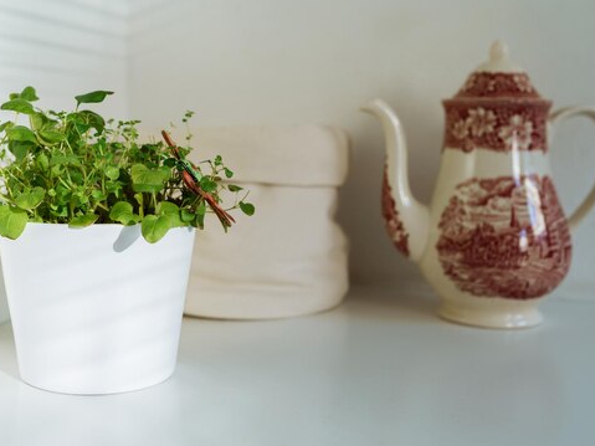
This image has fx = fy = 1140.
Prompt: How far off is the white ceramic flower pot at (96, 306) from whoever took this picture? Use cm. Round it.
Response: 81 cm

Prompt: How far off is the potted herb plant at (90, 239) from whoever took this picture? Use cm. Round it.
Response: 80 cm

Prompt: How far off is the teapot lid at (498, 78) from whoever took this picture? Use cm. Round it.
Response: 98 cm

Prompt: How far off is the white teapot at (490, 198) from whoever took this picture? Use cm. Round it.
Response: 97 cm

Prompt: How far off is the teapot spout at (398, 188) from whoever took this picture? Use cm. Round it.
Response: 101 cm

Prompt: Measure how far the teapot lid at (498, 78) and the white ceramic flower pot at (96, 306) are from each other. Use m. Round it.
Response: 0.41 m

